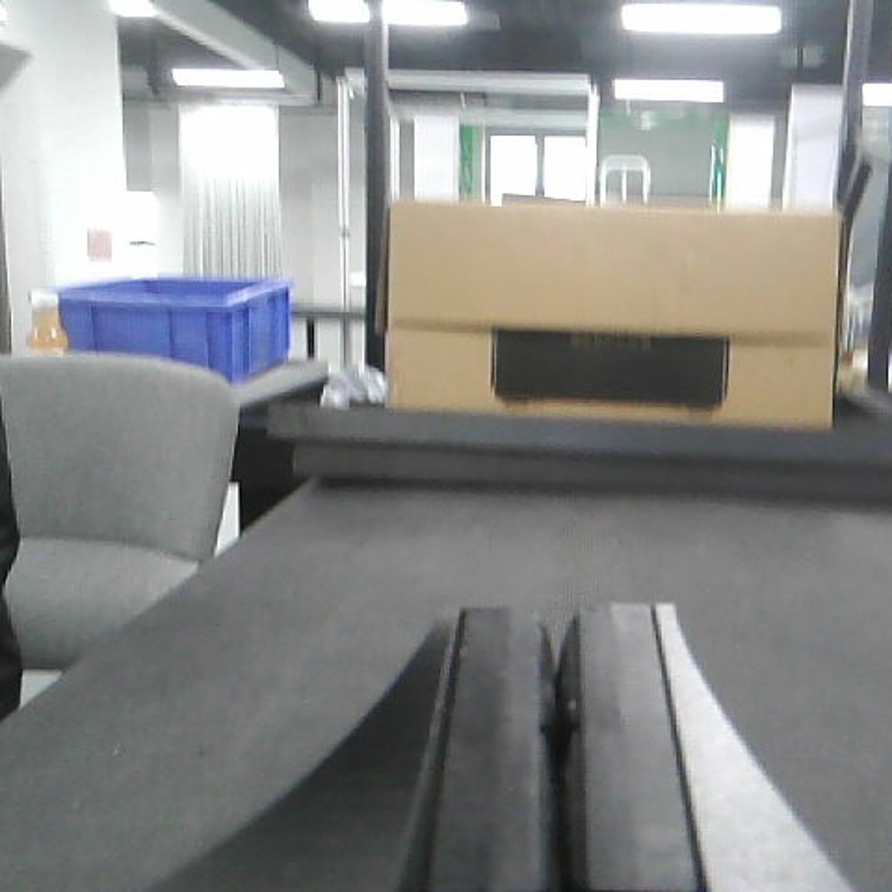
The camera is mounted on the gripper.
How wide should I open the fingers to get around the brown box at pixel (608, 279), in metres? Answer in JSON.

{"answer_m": 0.217}

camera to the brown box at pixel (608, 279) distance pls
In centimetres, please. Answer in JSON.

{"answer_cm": 94.0}

